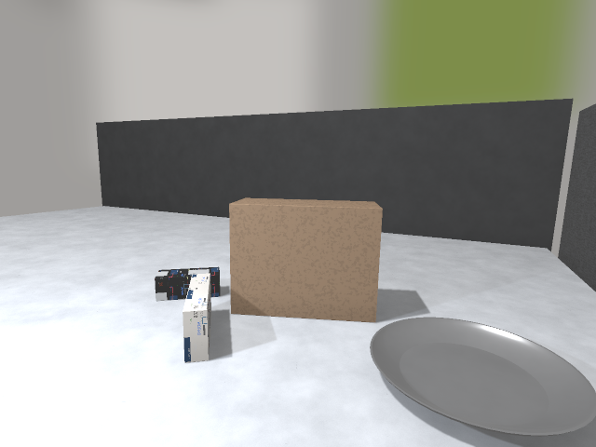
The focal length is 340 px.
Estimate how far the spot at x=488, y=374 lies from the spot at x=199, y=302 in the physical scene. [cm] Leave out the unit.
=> 34
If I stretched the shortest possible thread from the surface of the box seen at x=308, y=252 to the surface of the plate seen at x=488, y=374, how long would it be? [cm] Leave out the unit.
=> 5
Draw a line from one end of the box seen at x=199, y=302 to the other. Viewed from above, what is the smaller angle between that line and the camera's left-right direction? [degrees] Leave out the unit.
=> 77
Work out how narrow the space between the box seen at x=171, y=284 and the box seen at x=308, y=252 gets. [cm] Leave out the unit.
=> 4
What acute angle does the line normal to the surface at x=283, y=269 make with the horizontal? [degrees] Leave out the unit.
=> 0
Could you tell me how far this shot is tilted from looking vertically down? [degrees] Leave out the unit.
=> 80
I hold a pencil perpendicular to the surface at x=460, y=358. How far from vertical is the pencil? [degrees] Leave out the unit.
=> 0
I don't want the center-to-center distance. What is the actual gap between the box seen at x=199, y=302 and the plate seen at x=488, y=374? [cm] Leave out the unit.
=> 19
